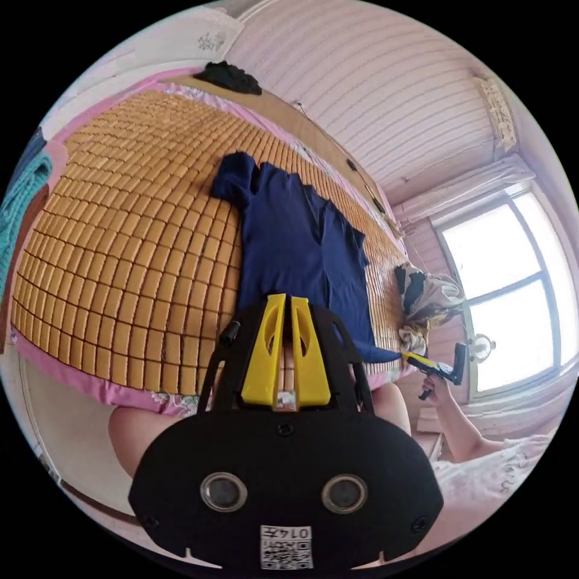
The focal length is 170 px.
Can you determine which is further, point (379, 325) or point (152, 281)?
point (379, 325)

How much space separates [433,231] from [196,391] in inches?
82.57

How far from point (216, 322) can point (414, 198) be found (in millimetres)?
2105

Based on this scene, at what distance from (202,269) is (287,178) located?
1.107ft

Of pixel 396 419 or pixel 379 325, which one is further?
pixel 379 325

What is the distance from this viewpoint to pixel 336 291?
37.7cm

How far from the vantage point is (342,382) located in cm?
6.5

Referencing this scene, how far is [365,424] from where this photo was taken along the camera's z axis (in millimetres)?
45

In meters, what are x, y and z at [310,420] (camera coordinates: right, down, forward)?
(0.007, 0.042, 0.048)

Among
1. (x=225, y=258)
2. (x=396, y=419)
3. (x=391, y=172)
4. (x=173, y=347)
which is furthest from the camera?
(x=391, y=172)

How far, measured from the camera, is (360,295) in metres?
0.448

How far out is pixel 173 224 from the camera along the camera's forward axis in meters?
0.187

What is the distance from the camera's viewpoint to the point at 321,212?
1.460 ft

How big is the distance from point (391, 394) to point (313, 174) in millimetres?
777

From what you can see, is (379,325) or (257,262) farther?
(379,325)

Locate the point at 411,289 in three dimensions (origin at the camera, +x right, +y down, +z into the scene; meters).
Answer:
(0.548, -0.026, 0.660)

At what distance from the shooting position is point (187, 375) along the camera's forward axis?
6.27 inches

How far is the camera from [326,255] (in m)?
0.392

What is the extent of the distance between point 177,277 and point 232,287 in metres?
0.075

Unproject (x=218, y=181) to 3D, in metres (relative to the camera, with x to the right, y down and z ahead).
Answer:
(-0.125, -0.196, 0.236)

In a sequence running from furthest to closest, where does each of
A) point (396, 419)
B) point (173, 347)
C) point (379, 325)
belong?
1. point (379, 325)
2. point (396, 419)
3. point (173, 347)

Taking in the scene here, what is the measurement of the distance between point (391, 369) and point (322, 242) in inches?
18.10

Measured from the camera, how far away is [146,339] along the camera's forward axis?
0.142m
